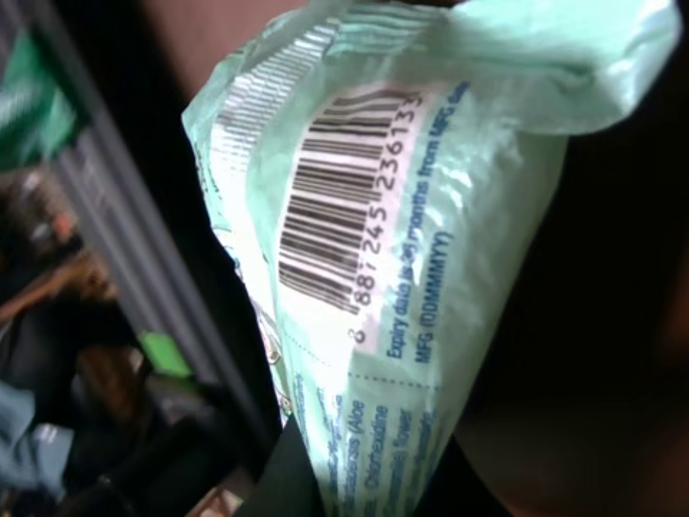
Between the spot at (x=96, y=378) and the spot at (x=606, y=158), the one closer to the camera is the spot at (x=606, y=158).
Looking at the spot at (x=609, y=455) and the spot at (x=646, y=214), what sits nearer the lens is the spot at (x=646, y=214).
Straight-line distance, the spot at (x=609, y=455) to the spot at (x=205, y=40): 118 mm.
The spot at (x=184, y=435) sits 151 mm from the camera.
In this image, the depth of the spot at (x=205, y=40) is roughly 104 mm.
